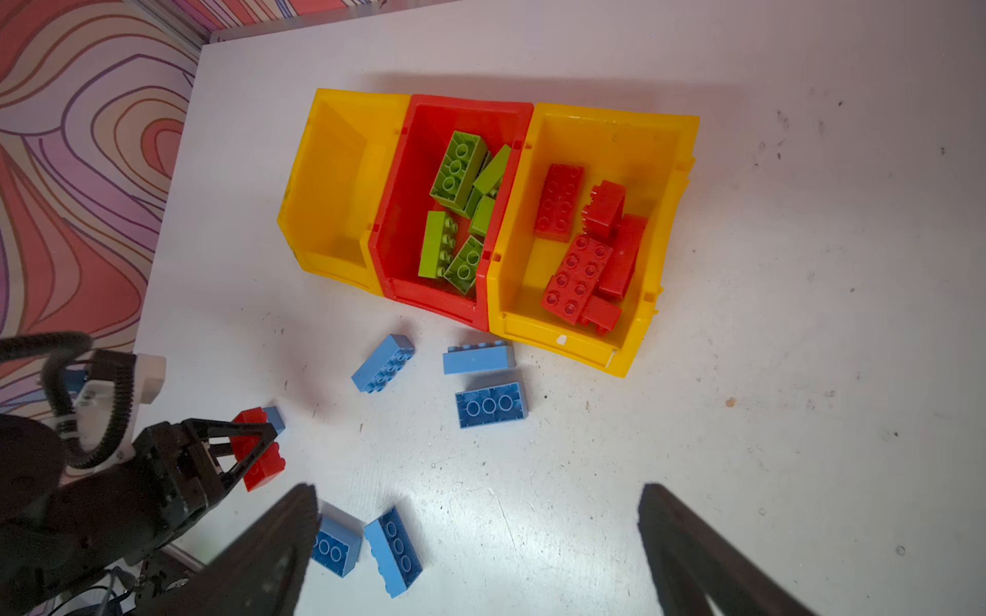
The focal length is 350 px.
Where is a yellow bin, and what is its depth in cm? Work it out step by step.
Position in the image: (631, 150)
Endpoints: (507, 205), (666, 249)
Size in the image = sqrt((666 - 507)^2 + (249 - 205)^2) = 165 px
Actual size ≈ 11.9 cm
Distance from the camera = focal length * actual size / size in the image = 350 * 11.9 / 165 = 25.2 cm
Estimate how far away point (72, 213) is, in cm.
51.4
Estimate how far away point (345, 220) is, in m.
0.428
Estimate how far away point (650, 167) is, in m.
0.289
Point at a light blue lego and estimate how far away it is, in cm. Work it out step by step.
Position in the image: (488, 355)
Endpoints: (443, 361), (513, 353)
Size in the image = sqrt((513 - 443)^2 + (361 - 353)^2) = 70 px
Actual size ≈ 6.8 cm
Distance from the camera = focal length * actual size / size in the image = 350 * 6.8 / 70 = 34.0 cm
